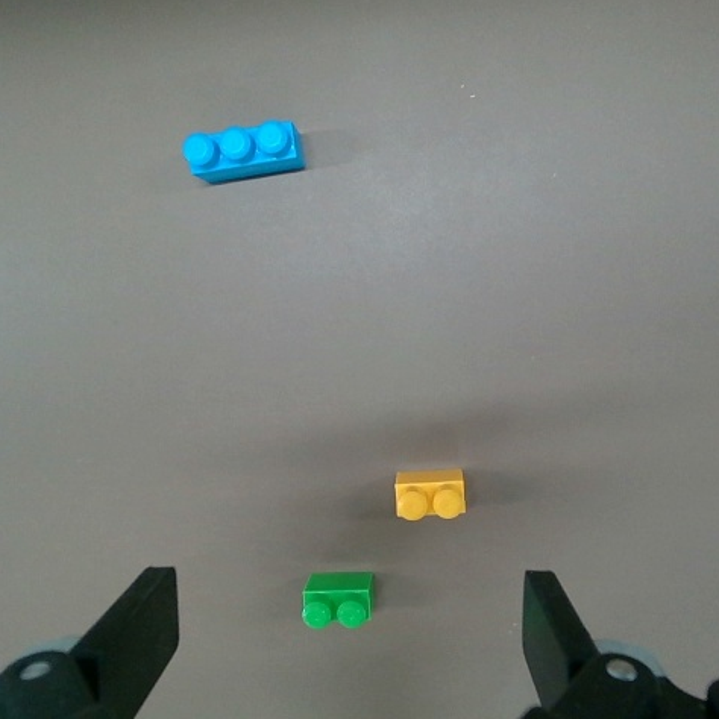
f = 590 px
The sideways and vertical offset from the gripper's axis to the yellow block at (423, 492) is 4.0 centimetres right and 8.9 centimetres down.
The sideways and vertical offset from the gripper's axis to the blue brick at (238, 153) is 11.6 centimetres left and 20.6 centimetres up.
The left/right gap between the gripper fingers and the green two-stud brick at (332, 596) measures 4.3 centimetres left.
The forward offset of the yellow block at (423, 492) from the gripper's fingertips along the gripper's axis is 36.4 centimetres.
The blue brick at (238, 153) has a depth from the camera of 48.9 centimetres.
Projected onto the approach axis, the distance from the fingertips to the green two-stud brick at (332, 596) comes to 36.3 centimetres.
